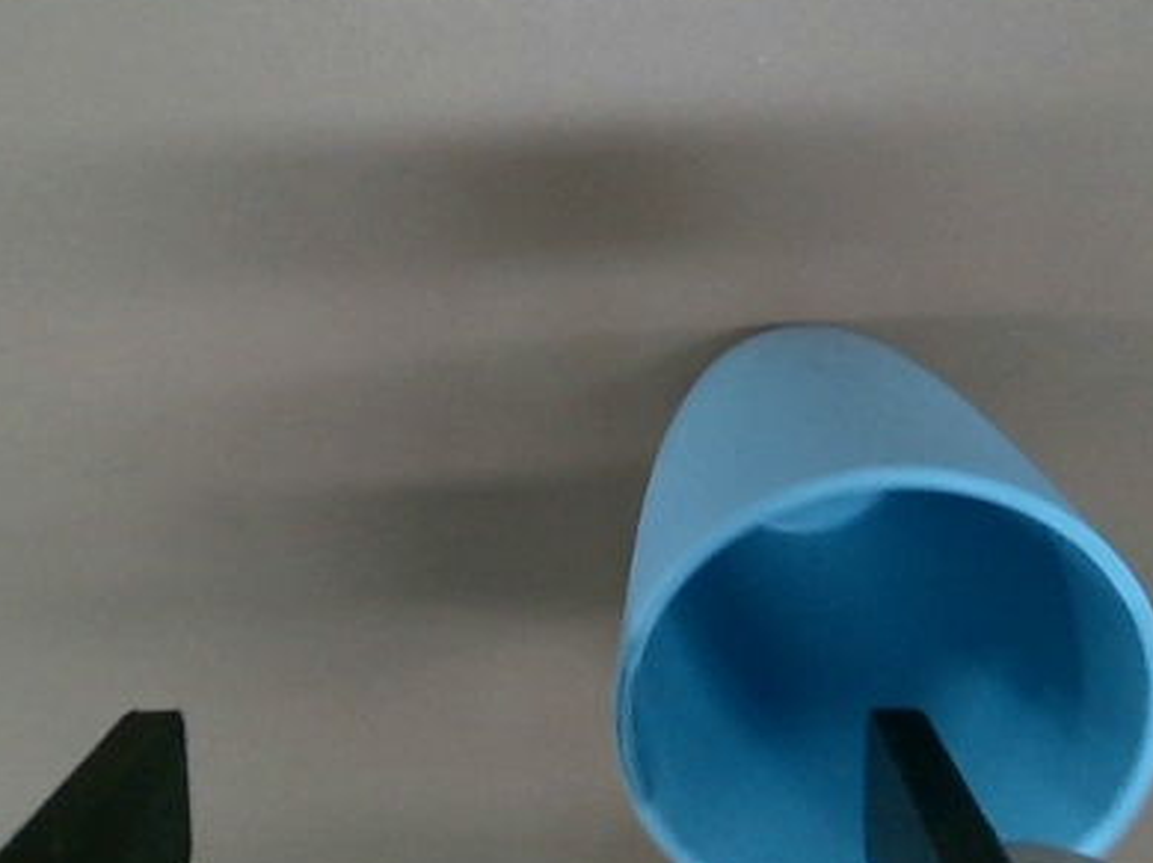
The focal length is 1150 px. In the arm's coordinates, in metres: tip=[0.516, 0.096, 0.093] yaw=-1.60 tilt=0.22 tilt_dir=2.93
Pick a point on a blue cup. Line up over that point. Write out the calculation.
Blue cup: at (852, 553)
Spot straight below the gripper: (574, 435)
Error right in the picture ≈ 0.063 m
Error up in the picture ≈ -0.025 m
Picture right, in the arm's axes = (cos(yaw), sin(yaw)) = (cos(-1.60), sin(-1.60)) = (-0.029, -1.000)
Picture up, in the arm's axes = (-sin(yaw), cos(yaw)) = (1.000, -0.029)
Move = error right × picture right + error up × picture up = 0.063 × (-0.029, -1.000) + (-0.025) × (1.000, -0.029) = (-0.027, -0.062) m
Target = tip + move = (0.516, 0.096) + (-0.027, -0.062) = (0.489, 0.034) m
Distance to move = √((-0.027)² + (-0.062)²) = 0.068 m
Lined up to begin with (within 0.02 m)? 0.068 ≥ 0.02, so no
